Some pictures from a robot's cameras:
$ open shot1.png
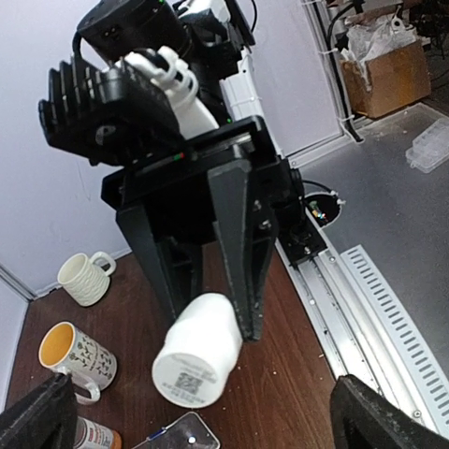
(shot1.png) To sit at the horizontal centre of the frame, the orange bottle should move right.
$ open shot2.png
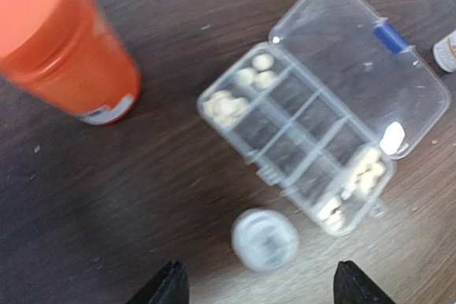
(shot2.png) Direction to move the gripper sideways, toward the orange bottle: left.
